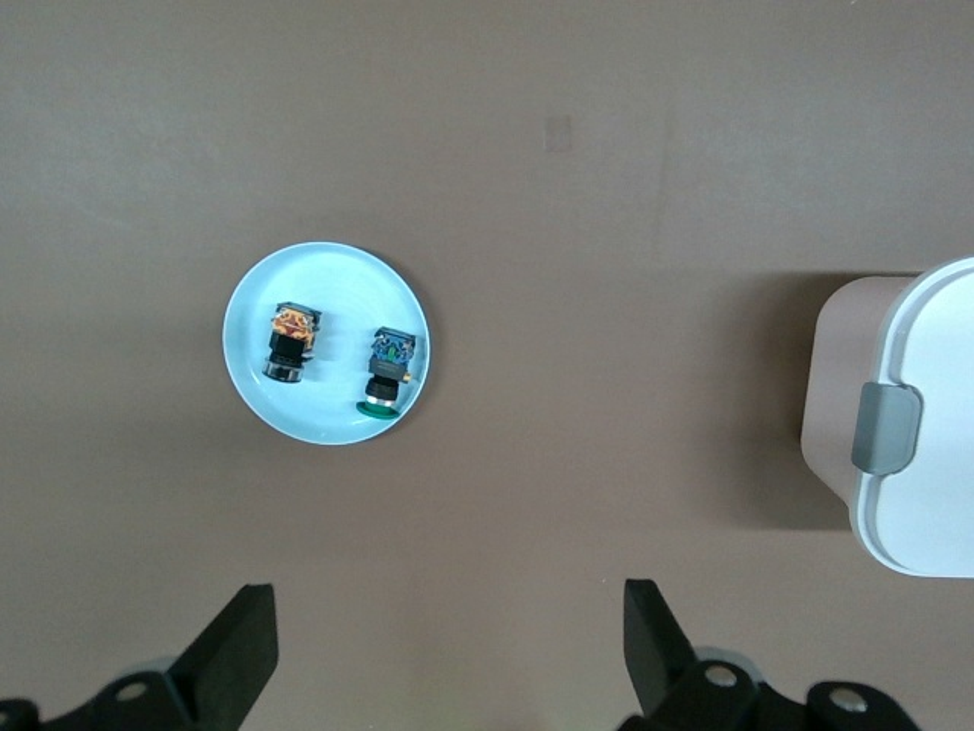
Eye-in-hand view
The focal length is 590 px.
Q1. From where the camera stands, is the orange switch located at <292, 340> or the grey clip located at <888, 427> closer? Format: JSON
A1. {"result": "grey clip"}

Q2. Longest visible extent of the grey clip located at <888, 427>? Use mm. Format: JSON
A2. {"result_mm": 66}

